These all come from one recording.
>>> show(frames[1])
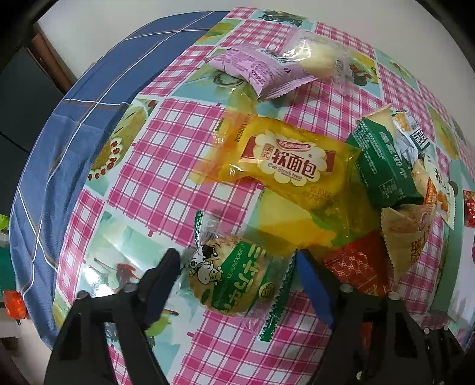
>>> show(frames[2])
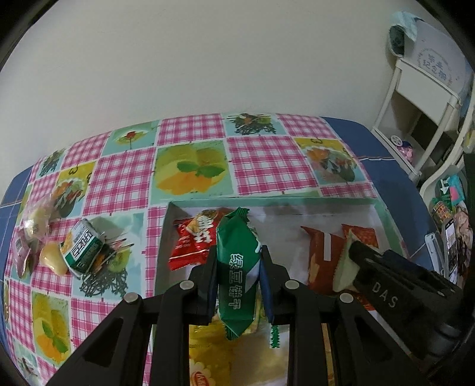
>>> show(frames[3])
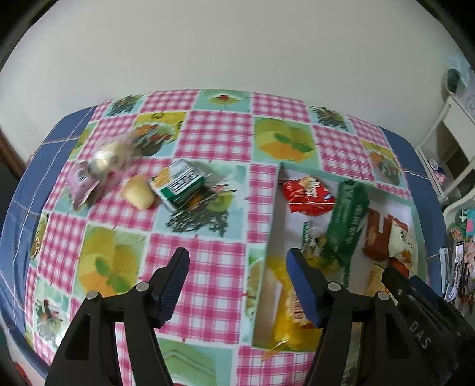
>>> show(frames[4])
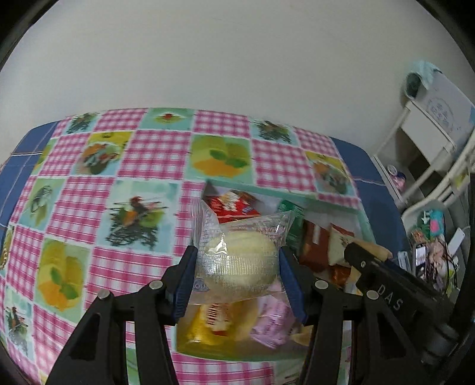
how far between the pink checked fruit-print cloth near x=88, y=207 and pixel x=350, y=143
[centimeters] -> 70.4 centimeters
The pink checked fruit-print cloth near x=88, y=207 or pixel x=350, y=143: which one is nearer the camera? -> the pink checked fruit-print cloth near x=88, y=207
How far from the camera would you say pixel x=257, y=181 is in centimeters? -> 31.3 centimeters
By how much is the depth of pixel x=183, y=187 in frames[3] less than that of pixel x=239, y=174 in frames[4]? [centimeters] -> 8.8 centimeters
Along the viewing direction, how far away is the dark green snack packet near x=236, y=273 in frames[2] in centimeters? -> 10.4 centimeters
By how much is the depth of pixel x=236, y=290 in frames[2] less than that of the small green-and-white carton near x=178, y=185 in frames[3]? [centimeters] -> 11.9 centimeters
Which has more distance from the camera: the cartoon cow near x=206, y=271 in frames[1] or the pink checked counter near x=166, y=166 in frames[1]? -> the pink checked counter
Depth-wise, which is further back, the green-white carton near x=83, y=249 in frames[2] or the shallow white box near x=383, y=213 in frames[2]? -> the shallow white box
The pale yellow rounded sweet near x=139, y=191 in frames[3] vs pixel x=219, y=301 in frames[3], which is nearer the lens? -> pixel x=219, y=301 in frames[3]
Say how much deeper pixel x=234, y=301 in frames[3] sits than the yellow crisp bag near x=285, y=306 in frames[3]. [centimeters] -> 4.4 centimeters
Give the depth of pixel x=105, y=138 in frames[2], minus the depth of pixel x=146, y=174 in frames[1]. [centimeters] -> 15.4 centimeters
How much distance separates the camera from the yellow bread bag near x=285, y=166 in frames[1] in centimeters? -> 9.1 centimeters
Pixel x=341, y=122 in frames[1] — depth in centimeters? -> 15.0 centimeters
